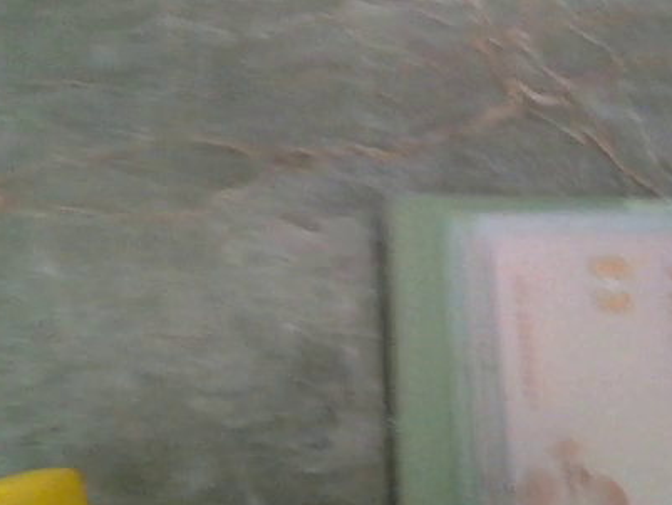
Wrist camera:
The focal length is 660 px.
(1) What distance is the point at <67, 234> from the camera at?
[a] 14.3 cm
[b] 67.6 cm
[c] 31.1 cm
Solution: [a] 14.3 cm
(2) Let me know the depth of the point at <533, 104>.
[a] 15.9 cm
[b] 31.2 cm
Solution: [a] 15.9 cm
(3) how about the point at <637, 46>, is it farther than 8.3 cm from the camera
[a] No
[b] Yes
Solution: [b] Yes
(4) For this image, determine the depth of the point at <341, 83>.
[a] 8.7 cm
[b] 15.6 cm
Solution: [b] 15.6 cm
(5) Quick one: depth of the point at <119, 42>?
[a] 23.2 cm
[b] 52.8 cm
[c] 15.3 cm
[d] 35.0 cm
Solution: [c] 15.3 cm
